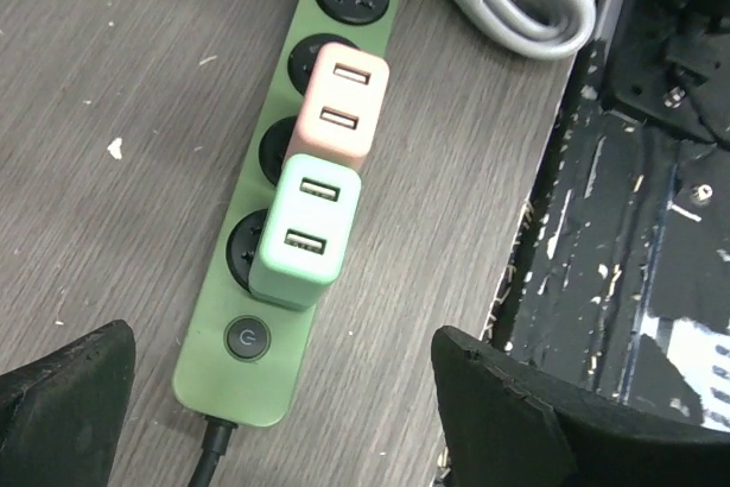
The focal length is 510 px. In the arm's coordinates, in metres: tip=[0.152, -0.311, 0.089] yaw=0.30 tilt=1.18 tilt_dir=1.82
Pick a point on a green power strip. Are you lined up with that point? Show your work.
Green power strip: pixel (247, 335)
Where the gripper would land if lowered vertically: (269, 361)
Offset right in the picture ≈ -0.009 m
Offset up in the picture ≈ 0.009 m
Picture right, in the arm's axes = (cos(yaw), sin(yaw)) = (cos(0.30), sin(0.30)) = (0.955, 0.296)
Picture up, in the arm's axes = (-sin(yaw), cos(yaw)) = (-0.296, 0.955)
Move = offset right × picture right + offset up × picture up = -0.009 × (0.955, 0.296) + 0.009 × (-0.296, 0.955) = (-0.011, 0.006) m
Goal = tip + move = (0.152, -0.311) + (-0.011, 0.006) = (0.141, -0.305) m
Length of the move = √((-0.011)² + 0.006²) = 0.013 m
Lined up (within 0.02 m)? 0.013 < 0.02, so yes
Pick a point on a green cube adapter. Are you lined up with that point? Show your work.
Green cube adapter: pixel (310, 219)
Where the gripper would land if lowered vertically: (269, 361)
Offset right in the picture ≈ 0.008 m
Offset up in the picture ≈ 0.036 m
Picture right, in the arm's axes = (cos(yaw), sin(yaw)) = (cos(0.30), sin(0.30)) = (0.955, 0.296)
Picture up, in the arm's axes = (-sin(yaw), cos(yaw)) = (-0.296, 0.955)
Move = offset right × picture right + offset up × picture up = 0.008 × (0.955, 0.296) + 0.036 × (-0.296, 0.955) = (-0.003, 0.037) m
Goal = tip + move = (0.152, -0.311) + (-0.003, 0.037) = (0.149, -0.274) m
Length of the move = √((-0.003)² + 0.037²) = 0.037 m
Lined up (within 0.02 m)? 0.037 ≥ 0.02, so no
